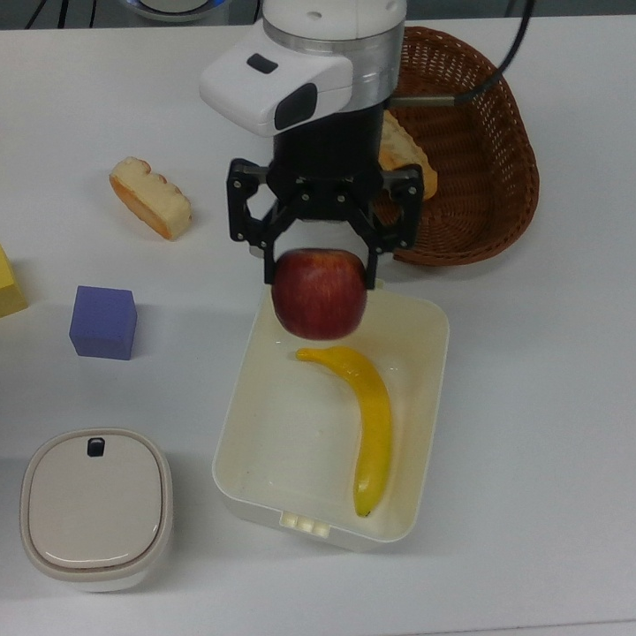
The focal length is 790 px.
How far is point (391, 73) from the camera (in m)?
0.486
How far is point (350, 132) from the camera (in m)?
0.504
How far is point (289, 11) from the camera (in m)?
0.457
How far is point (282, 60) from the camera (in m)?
0.462
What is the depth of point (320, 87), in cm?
46.3
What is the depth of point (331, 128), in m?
0.501
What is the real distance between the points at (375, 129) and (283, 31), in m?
0.093
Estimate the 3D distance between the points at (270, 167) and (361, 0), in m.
0.153
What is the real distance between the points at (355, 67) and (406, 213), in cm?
13.6
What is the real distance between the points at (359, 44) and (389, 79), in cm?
3.9
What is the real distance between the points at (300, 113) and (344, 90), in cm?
3.1
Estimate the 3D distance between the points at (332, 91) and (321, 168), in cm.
6.4
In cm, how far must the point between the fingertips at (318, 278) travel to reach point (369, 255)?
4.8
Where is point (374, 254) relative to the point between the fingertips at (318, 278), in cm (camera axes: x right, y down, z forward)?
3.9, -1.6, -3.6
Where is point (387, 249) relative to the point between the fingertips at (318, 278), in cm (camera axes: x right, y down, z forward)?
4.7, -2.0, -4.3
